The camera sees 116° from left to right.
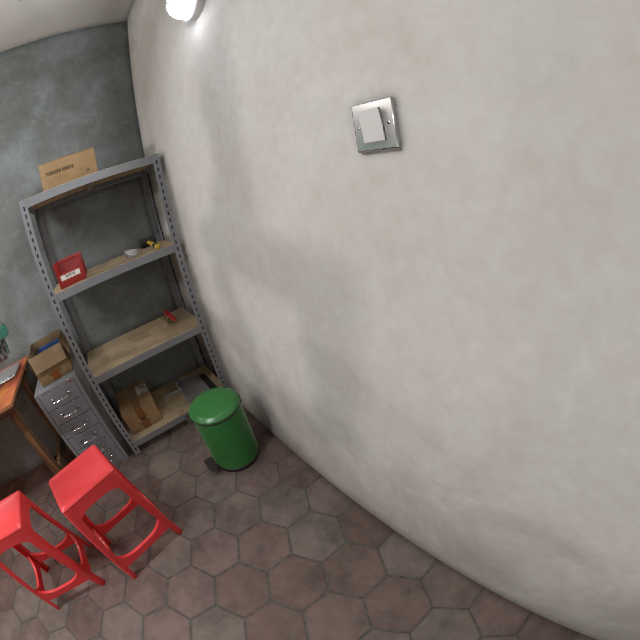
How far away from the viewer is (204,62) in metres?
0.697

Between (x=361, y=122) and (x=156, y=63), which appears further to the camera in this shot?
(x=156, y=63)

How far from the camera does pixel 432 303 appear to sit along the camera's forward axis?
0.515 metres

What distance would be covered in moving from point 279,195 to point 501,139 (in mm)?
524

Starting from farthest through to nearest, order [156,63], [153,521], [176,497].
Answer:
[176,497] > [153,521] > [156,63]

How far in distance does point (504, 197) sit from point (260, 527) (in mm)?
1375

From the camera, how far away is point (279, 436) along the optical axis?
154.9 cm

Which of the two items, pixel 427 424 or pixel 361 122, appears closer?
pixel 361 122

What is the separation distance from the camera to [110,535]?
3.383 feet

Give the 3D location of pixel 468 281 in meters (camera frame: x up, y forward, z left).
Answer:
(0.059, 0.443, -0.227)

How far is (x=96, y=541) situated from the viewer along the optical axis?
74.3 cm

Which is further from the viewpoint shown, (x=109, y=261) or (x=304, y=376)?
(x=109, y=261)

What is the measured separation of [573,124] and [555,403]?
1.308ft

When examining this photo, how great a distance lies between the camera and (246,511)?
1.185 meters

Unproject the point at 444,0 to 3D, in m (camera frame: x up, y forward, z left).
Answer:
(0.433, 0.243, -0.169)

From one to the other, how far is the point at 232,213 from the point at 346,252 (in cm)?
49.3

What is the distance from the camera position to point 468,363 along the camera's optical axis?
502 millimetres

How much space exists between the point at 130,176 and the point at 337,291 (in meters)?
1.604

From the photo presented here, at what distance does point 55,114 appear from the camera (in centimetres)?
105.8

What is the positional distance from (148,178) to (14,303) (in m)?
1.116

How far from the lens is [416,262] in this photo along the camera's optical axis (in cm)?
50.6

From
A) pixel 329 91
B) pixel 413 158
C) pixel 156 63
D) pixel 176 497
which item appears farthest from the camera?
pixel 176 497

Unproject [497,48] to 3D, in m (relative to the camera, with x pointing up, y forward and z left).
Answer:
(0.338, 0.242, -0.221)
